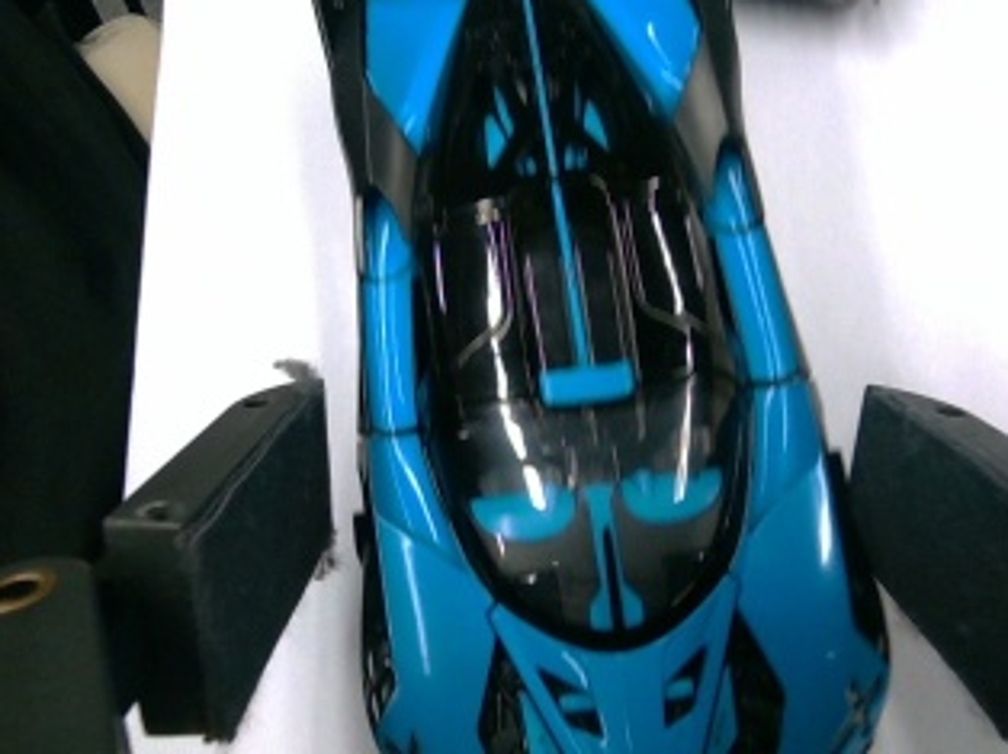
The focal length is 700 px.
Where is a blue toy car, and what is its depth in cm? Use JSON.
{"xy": [621, 601], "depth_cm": 8.0}
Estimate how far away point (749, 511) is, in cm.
8.1
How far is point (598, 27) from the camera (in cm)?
8.8
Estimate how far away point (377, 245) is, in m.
0.087
